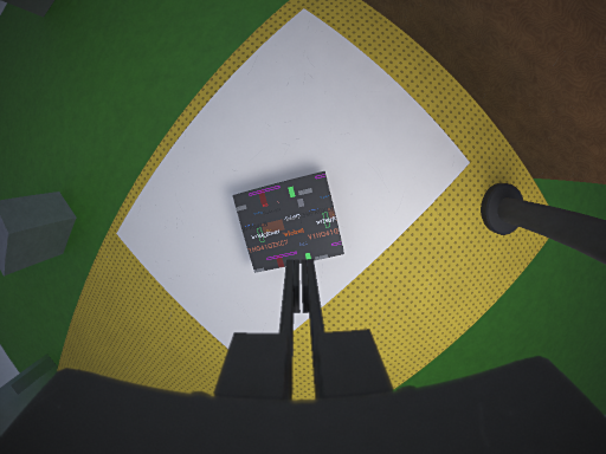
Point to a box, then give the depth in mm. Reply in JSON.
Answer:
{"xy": [289, 222], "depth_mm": 400}

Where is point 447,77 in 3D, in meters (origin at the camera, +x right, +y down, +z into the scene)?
(0.242, -0.250, 0.368)

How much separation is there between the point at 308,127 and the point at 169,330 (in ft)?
1.59

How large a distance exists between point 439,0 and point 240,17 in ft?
3.46

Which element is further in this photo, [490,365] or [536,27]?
[490,365]

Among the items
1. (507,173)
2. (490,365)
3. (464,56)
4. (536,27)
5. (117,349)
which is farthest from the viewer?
(490,365)

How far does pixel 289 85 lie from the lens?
398 mm

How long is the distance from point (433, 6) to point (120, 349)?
41.78 inches

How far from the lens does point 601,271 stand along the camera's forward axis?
3.458 feet

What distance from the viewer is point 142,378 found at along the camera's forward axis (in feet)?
1.81

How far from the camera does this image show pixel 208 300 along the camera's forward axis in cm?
48.1

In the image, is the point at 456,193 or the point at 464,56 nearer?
the point at 456,193

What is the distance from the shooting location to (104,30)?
108.4 cm

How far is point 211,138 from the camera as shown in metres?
0.42

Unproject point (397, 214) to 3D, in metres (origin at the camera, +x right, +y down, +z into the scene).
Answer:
(0.150, -0.020, 0.420)

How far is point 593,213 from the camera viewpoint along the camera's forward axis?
1006 millimetres

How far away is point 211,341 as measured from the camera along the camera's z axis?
0.50 metres

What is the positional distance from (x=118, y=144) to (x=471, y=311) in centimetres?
163.8
